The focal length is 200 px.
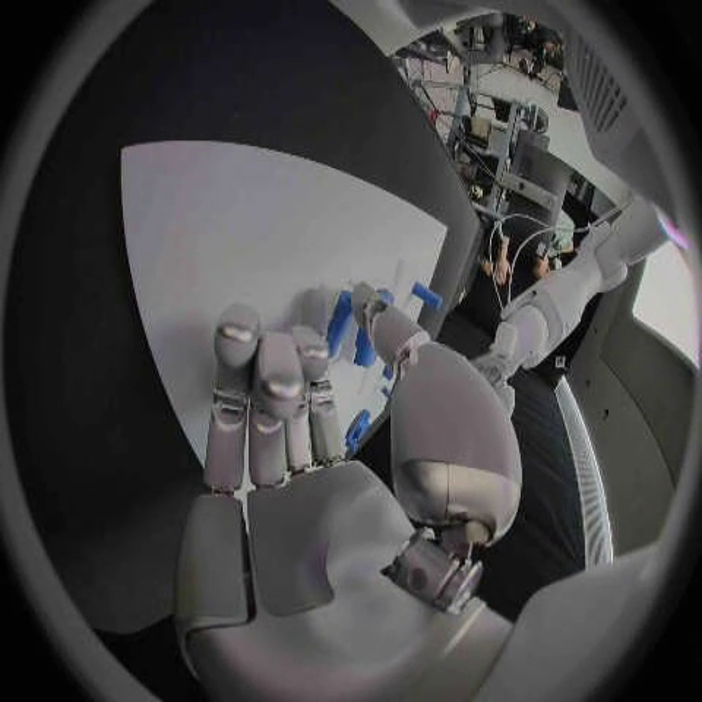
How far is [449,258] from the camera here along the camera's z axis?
393mm

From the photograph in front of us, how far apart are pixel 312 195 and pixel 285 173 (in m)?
0.021

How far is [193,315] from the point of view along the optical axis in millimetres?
81

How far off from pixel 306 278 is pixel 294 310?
2.0 cm

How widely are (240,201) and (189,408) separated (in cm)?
10.1

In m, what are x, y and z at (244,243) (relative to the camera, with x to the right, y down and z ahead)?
(-0.052, -0.043, 0.087)

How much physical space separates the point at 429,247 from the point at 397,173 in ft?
0.475

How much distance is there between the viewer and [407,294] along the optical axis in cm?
26.5

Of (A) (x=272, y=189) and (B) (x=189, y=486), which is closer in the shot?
(A) (x=272, y=189)

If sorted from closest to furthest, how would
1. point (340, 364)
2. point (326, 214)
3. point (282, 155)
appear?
point (282, 155) → point (326, 214) → point (340, 364)

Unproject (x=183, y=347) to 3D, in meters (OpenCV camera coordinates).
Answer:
(-0.086, -0.001, 0.083)

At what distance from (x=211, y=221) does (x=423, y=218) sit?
0.751ft

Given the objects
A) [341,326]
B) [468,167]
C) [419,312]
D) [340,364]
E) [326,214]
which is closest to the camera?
[326,214]

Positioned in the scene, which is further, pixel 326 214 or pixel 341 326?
pixel 341 326

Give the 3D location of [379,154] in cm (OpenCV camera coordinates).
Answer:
(2.5, -12.1, 12.3)

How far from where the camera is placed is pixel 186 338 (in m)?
0.083

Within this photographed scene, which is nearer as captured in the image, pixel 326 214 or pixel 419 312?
pixel 326 214

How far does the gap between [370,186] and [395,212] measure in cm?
4.6

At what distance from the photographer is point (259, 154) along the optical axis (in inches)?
2.77

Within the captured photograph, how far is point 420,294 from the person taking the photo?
0.258m

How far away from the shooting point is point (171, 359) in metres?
0.079

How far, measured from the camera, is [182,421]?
0.096 metres

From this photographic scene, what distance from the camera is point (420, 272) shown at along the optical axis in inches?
10.97
